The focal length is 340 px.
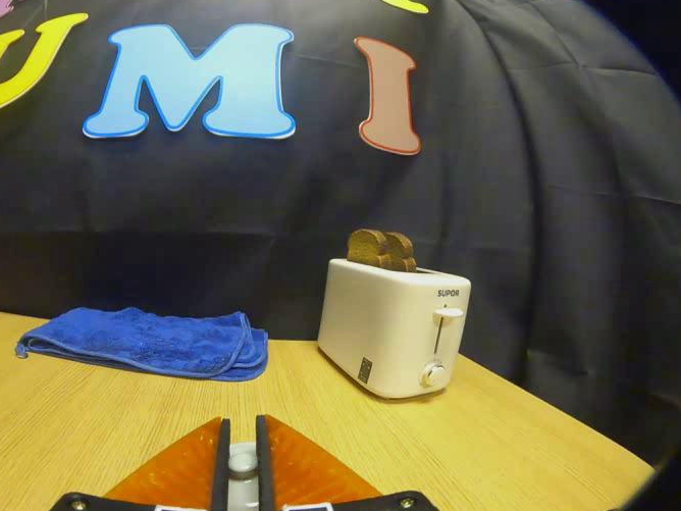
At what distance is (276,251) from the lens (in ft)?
1.673

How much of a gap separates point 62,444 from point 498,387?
20.65 inches

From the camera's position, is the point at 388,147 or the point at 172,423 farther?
the point at 388,147

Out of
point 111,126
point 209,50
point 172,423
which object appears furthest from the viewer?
point 209,50

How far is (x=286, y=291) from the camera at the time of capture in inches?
20.60

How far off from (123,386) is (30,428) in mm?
133

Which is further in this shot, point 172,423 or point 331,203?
point 331,203

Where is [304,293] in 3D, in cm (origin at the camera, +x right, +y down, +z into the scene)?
(-5.9, 7.1, 53.5)

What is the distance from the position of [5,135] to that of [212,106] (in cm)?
38.7

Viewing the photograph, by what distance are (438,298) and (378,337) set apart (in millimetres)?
82

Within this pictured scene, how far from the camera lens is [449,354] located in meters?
0.357

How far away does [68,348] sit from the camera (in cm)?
28.4

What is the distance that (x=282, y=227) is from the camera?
1.672ft

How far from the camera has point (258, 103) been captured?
479 millimetres

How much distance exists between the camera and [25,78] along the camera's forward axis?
0.285 m

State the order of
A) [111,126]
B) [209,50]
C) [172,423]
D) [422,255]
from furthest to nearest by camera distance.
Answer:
[422,255] → [209,50] → [111,126] → [172,423]

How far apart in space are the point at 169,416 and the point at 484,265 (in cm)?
61.6

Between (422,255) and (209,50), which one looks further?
(422,255)

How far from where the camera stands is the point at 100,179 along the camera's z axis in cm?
38.9

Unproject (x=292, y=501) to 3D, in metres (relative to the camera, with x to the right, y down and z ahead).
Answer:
(-0.007, 0.082, 0.071)

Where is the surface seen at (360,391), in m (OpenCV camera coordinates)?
(0.034, 0.184, 0.368)

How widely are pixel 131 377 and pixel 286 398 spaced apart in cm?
18.6

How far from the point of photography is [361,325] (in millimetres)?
389
